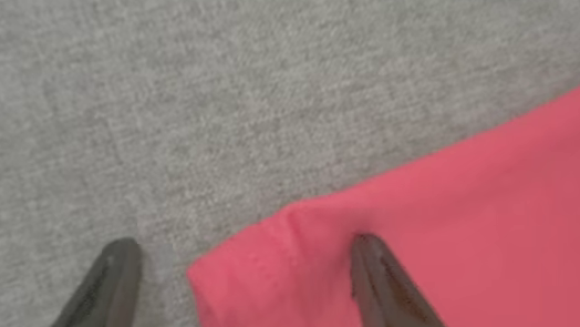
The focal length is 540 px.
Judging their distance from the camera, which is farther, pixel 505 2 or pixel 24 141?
pixel 505 2

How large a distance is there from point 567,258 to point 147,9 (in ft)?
0.315

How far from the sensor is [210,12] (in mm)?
103

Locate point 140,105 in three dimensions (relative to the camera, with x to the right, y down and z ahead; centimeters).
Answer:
(-2.8, -1.1, 9.9)

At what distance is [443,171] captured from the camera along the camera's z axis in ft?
0.351

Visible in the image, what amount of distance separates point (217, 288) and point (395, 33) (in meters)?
0.060

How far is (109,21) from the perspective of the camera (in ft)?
0.324

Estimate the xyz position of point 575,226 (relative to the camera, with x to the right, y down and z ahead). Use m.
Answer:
(0.057, 0.013, 0.113)

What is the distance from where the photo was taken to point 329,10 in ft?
0.353

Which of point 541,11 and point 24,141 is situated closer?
point 24,141

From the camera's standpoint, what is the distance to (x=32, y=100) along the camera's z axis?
95mm

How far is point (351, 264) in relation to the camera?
101mm

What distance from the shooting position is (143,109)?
0.324 ft

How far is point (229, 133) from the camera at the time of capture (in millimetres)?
102

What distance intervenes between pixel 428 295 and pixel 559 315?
0.092 feet

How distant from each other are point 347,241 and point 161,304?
0.037 m

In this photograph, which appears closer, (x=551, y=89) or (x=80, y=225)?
(x=80, y=225)

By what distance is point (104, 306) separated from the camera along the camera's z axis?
0.269ft

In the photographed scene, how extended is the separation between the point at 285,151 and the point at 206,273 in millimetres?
27

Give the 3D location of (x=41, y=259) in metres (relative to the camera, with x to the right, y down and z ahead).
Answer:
(-0.045, 0.017, 0.094)
